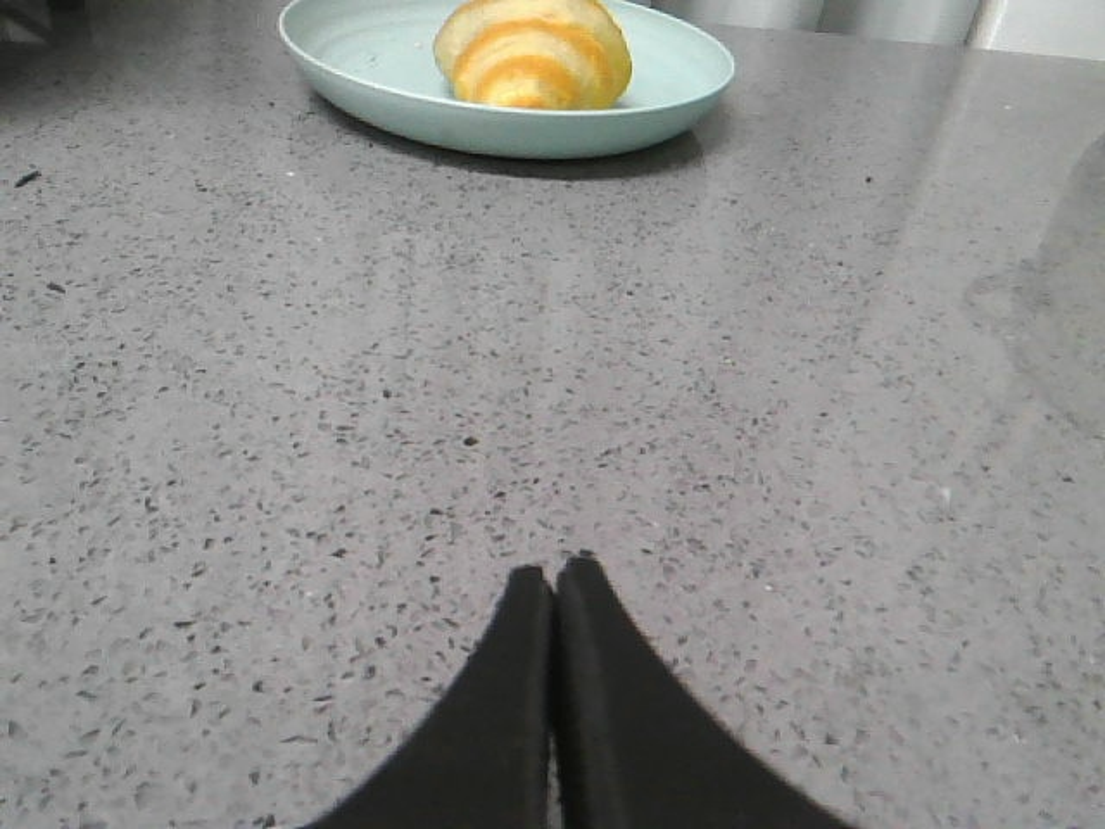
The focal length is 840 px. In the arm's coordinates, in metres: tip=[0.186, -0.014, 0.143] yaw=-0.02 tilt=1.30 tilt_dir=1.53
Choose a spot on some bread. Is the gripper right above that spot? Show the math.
Bread: pixel (532, 52)
Spot straight below the gripper: (544, 786)
Gap right in the picture: about -0.007 m
Gap up in the picture: about 0.273 m
Picture right, in the arm's axes = (cos(yaw), sin(yaw)) = (cos(-0.02), sin(-0.02)) = (1.000, -0.020)
Picture up, in the arm's axes = (-sin(yaw), cos(yaw)) = (0.020, 1.000)
Move = gap right * picture right + gap up * picture up = -0.007 * (1.000, -0.020) + 0.273 * (0.020, 1.000) = (-0.002, 0.273) m
Target = tip + move = (0.186, -0.014) + (-0.002, 0.273) = (0.184, 0.259) m
Length of the move = sqrt((-0.002)^2 + 0.273^2) = 0.273 m
Lined up (within 0.02 m)? 0.273 >= 0.02, so no
